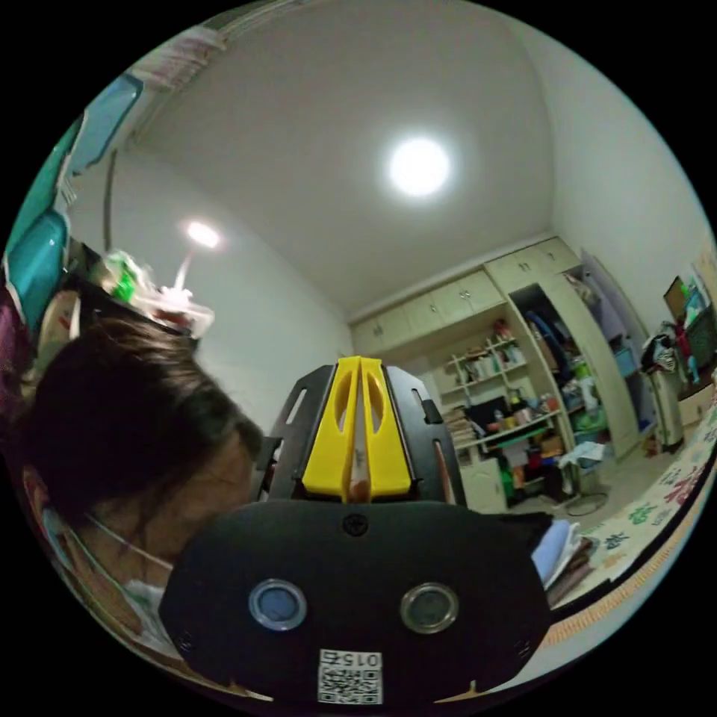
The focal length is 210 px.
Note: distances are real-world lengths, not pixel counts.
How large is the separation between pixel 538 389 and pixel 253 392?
4.03m

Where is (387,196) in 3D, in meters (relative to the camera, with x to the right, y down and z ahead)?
(0.398, -2.146, 2.220)

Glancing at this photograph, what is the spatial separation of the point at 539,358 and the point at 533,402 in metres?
0.68

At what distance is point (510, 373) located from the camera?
3.11 metres

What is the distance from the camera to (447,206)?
7.715 ft

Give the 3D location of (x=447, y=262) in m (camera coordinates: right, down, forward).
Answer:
(1.615, -1.765, 3.298)

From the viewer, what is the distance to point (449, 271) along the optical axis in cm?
337.2

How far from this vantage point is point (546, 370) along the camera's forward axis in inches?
89.12

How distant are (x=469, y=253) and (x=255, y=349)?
12.072ft

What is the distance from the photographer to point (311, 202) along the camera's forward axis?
7.220ft

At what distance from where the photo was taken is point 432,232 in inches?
108.67

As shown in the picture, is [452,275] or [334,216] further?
[452,275]

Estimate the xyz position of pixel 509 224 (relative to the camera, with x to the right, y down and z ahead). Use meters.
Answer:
(2.558, -2.298, 2.515)

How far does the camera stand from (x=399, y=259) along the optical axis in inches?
125.53

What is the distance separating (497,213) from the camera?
2366mm

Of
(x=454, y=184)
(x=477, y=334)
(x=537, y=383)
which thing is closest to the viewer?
(x=454, y=184)

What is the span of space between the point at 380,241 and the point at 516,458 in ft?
12.67

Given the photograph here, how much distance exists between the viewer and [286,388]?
7.504ft

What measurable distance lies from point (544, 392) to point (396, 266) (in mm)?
3158

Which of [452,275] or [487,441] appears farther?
[452,275]

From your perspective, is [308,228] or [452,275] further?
[452,275]

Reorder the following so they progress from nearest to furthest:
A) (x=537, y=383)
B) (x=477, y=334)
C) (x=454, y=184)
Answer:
(x=454, y=184)
(x=537, y=383)
(x=477, y=334)

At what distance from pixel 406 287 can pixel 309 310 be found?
1.88m
